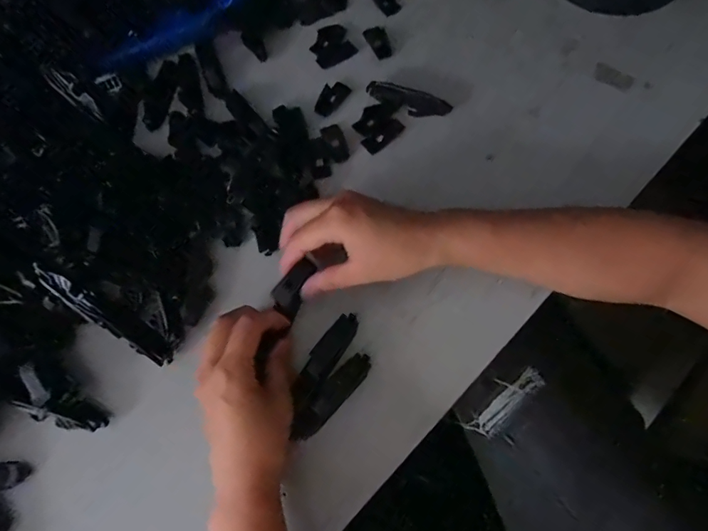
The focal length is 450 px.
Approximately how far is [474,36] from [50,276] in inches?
17.89

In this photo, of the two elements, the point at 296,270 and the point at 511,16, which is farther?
the point at 511,16

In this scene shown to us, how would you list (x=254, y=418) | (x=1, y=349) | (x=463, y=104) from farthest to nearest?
(x=463, y=104)
(x=1, y=349)
(x=254, y=418)

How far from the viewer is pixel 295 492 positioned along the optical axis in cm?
34.4

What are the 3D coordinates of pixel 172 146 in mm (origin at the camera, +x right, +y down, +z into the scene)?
(-174, -115, 431)

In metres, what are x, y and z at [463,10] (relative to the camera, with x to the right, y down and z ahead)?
(0.115, -0.269, 0.472)

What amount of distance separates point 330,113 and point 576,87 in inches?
9.62

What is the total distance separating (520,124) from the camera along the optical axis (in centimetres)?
43.7

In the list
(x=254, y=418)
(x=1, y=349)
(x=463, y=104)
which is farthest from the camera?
(x=463, y=104)

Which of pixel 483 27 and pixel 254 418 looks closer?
pixel 254 418

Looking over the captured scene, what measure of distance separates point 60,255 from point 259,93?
0.236 m

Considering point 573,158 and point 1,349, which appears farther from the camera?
point 573,158

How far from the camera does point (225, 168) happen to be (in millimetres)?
421

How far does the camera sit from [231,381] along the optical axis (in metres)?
0.301

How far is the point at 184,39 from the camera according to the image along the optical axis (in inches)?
18.42

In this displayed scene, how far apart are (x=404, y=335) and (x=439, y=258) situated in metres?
0.081

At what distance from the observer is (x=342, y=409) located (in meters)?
0.374

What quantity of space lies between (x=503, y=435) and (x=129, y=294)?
0.377 metres

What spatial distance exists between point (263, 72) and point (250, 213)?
0.161 meters

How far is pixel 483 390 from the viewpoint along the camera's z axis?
46.4 centimetres

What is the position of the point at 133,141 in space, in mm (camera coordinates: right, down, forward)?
(-213, -120, 434)

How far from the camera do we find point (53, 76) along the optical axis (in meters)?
0.430

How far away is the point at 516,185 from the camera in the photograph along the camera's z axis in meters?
0.418
